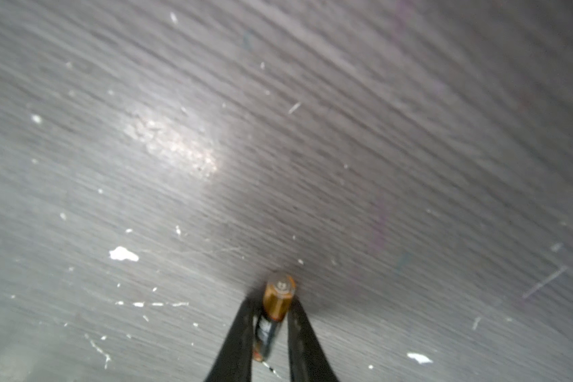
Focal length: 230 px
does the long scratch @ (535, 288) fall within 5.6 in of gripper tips yes
